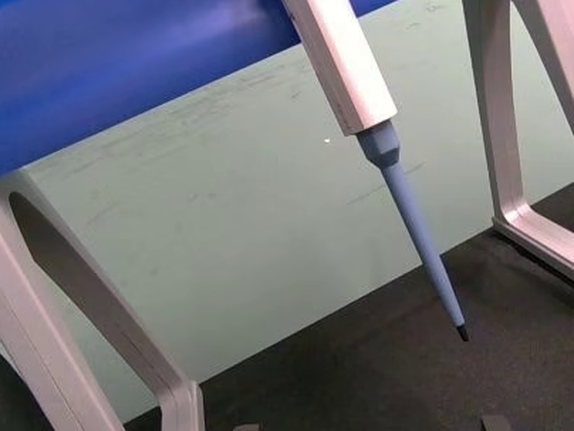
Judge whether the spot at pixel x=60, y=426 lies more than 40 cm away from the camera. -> no
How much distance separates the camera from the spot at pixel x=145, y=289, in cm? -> roughly 69.8 cm
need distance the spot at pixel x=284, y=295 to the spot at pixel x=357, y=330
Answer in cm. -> roughly 35.8 cm
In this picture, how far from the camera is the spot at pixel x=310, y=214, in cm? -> roughly 71.5 cm
